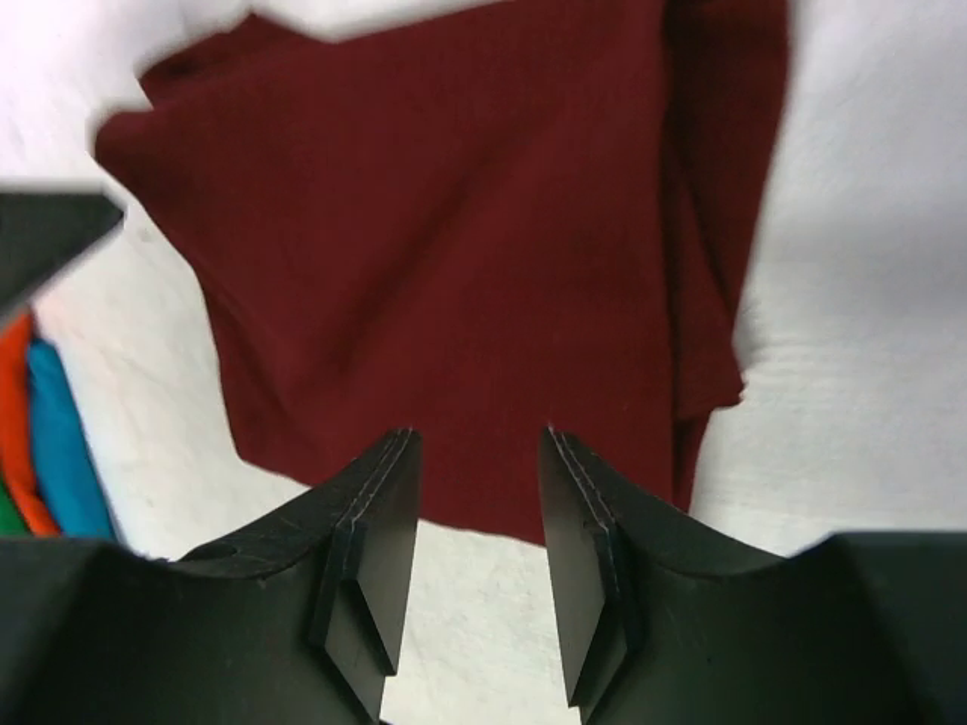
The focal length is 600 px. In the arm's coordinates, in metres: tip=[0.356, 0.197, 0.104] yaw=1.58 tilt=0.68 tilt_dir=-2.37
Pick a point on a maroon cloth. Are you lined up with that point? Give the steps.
Maroon cloth: at (469, 227)
Spot straight below the gripper: (581, 335)
Gap right in the image ≈ -0.046 m
Gap up in the image ≈ 0.035 m
Image right, in the arm's axes = (cos(yaw), sin(yaw)) = (cos(1.58), sin(1.58)) = (-0.009, 1.000)
Image up, in the arm's axes = (-sin(yaw), cos(yaw)) = (-1.000, -0.009)
Move = gap right * image right + gap up * image up = -0.046 * (-0.009, 1.000) + 0.035 * (-1.000, -0.009) = (-0.035, -0.046) m
New position = tip + move = (0.356, 0.197) + (-0.035, -0.046) = (0.321, 0.151) m
Distance to move = sqrt((-0.035)^2 + (-0.046)^2) = 0.058 m
Lined up (within 0.02 m)? 0.058 >= 0.02, so no
